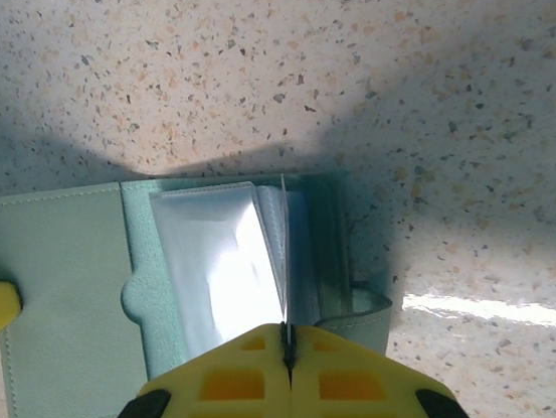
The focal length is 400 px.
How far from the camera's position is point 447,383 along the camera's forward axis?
133 mm

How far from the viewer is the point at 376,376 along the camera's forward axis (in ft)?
0.225

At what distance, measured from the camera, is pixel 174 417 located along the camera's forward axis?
0.187 feet

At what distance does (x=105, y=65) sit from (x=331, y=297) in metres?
0.135

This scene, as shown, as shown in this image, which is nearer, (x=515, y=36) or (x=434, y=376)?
(x=515, y=36)

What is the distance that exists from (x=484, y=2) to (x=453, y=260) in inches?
2.91

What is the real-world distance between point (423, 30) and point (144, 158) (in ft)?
0.395

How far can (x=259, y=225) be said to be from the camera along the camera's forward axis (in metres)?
0.132

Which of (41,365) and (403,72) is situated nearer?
(403,72)

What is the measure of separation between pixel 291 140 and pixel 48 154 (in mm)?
137

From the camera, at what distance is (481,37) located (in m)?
0.104

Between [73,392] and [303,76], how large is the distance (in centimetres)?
16.5

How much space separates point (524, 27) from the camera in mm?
99

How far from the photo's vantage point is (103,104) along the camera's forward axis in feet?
0.573

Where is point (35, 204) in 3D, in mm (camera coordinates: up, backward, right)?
(2, -167, -103)

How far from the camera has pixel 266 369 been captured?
0.231 feet

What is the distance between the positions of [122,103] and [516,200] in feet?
0.505

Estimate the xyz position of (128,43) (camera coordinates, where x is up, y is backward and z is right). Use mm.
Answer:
(68, -160, -61)

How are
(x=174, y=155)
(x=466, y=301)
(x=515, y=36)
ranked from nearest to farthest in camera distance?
(x=515, y=36) < (x=466, y=301) < (x=174, y=155)

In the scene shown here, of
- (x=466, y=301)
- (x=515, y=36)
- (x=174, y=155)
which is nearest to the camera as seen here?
(x=515, y=36)

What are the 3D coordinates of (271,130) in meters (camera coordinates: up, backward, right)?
(0.028, -0.140, -0.002)

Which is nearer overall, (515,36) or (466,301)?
(515,36)

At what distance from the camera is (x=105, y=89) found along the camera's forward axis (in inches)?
6.78
